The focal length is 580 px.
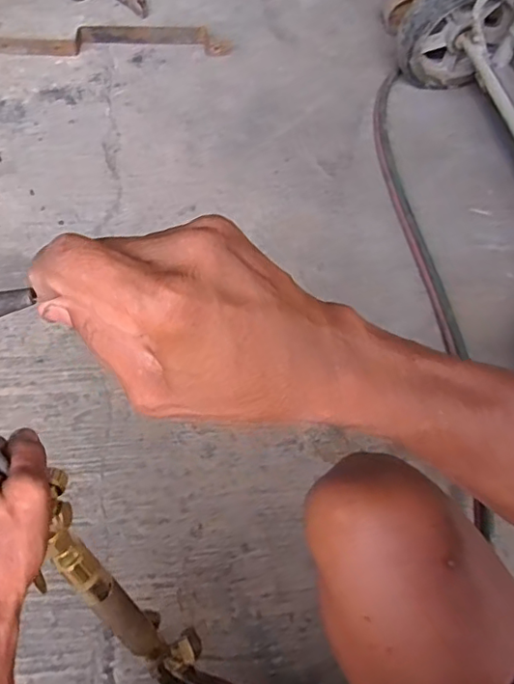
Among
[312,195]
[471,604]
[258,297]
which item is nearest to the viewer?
[258,297]

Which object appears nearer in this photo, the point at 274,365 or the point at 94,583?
the point at 274,365

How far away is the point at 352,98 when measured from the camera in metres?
1.155

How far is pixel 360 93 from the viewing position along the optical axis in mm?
1155

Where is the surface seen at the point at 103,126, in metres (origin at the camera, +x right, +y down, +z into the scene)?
(-0.293, -0.412, 1.047)

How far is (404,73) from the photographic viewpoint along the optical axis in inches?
46.00

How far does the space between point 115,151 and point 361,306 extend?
520mm

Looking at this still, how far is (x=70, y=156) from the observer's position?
1000mm

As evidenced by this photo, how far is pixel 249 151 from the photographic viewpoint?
1.042 meters

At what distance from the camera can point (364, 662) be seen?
434mm

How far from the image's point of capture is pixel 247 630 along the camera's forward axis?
0.707 m

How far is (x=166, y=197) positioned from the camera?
0.995m

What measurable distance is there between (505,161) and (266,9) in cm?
62.1

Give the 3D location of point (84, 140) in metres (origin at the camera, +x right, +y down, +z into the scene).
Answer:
(-0.322, -0.378, 1.022)

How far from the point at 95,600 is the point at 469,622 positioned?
0.860 ft

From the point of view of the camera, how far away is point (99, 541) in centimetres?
73.1

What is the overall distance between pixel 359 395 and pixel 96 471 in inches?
22.79

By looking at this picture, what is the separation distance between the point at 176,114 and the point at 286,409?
974mm

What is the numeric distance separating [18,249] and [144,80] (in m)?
0.471

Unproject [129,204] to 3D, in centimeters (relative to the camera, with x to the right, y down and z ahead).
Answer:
(-22.3, -24.3, 97.5)

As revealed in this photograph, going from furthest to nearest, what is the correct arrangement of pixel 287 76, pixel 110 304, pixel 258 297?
1. pixel 287 76
2. pixel 258 297
3. pixel 110 304

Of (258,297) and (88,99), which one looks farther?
(88,99)

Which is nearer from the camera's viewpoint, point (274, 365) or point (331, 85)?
point (274, 365)
